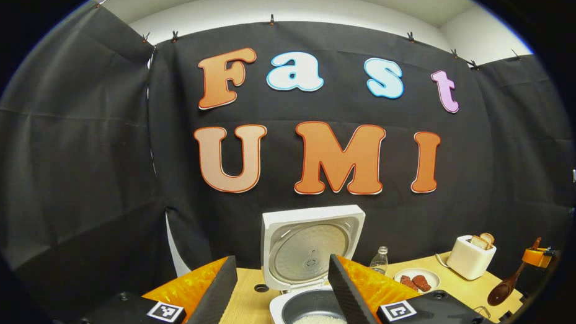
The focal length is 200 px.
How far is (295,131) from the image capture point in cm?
71.8

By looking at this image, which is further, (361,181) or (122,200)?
(361,181)

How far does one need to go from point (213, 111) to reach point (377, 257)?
83.6 cm

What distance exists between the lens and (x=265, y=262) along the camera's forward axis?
0.327 metres

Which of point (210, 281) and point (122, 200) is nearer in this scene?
point (210, 281)

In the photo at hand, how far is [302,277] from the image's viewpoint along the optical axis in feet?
1.246

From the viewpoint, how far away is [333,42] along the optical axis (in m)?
0.705

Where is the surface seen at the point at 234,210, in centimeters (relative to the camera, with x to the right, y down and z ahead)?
(-21.7, 22.2, 76.2)

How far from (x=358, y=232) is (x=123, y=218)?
0.730 m

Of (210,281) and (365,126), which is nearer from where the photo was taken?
(210,281)

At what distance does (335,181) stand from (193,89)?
728 millimetres

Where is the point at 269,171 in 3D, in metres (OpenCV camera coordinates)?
(-0.069, 0.039, 0.732)

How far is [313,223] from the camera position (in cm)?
35.0

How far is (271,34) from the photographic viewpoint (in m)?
0.713

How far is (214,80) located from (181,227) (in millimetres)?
771

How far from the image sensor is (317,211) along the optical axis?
0.368 meters

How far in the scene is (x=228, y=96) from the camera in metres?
0.728
